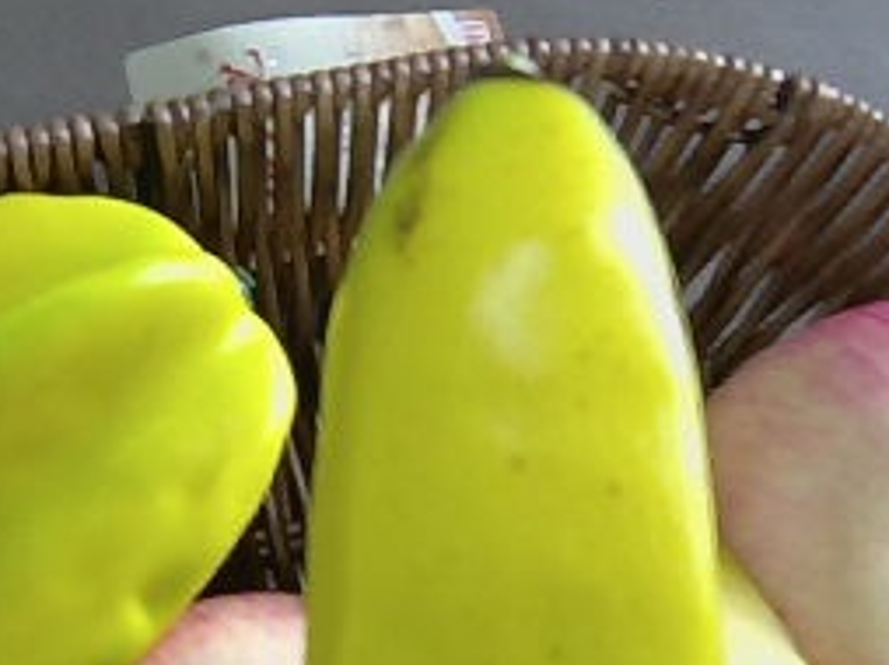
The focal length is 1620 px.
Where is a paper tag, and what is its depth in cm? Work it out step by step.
Pixel: (271, 47)
Endpoints: (126, 75), (492, 11)
Size in the image = sqrt((492 - 126)**2 + (75 - 11)**2) = 372 px
True size ~ 7.1 cm
Distance = focal length * true size / size in the image = 1620 * 7.1 / 372 = 30.9 cm
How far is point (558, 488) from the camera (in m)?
0.107
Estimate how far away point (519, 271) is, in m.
0.113
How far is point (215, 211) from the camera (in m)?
0.256
